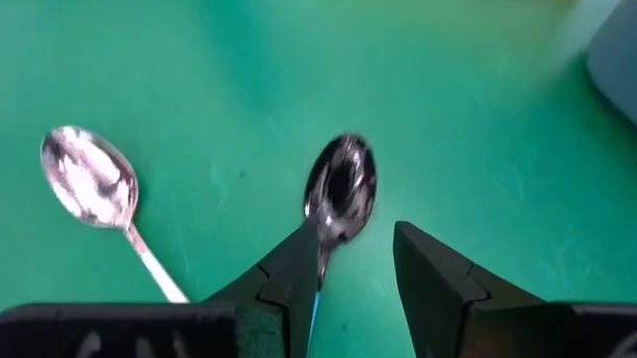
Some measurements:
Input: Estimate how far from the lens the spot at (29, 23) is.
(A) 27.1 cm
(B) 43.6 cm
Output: (A)
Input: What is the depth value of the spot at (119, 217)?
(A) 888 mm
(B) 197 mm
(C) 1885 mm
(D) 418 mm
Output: (B)
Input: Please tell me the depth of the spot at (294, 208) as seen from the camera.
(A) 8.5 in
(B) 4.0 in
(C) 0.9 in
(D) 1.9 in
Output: (A)
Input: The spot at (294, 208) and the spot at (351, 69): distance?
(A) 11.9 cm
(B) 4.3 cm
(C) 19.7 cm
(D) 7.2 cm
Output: (A)
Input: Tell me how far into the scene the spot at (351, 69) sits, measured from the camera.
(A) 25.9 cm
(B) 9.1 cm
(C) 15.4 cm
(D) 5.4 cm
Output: (A)
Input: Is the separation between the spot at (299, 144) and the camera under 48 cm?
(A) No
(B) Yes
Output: (B)
